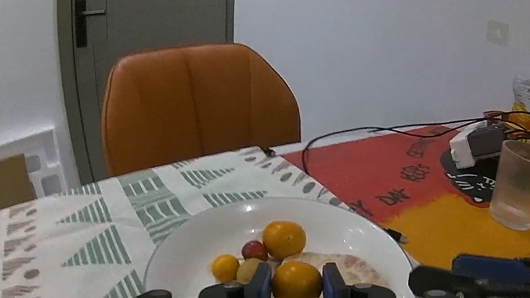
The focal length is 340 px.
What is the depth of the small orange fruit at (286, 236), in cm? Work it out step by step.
Physical size ≈ 3.6 cm
Endpoints: (264, 245), (303, 230)
Apparent size = √((303 − 264)² + (245 − 230)²) = 42 px
Distance from the camera = focal length × physical size / apparent size = 340 × 3.6 / 42 = 29.1 cm
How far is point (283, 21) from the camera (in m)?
1.23
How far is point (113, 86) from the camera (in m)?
0.57
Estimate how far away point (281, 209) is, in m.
0.33
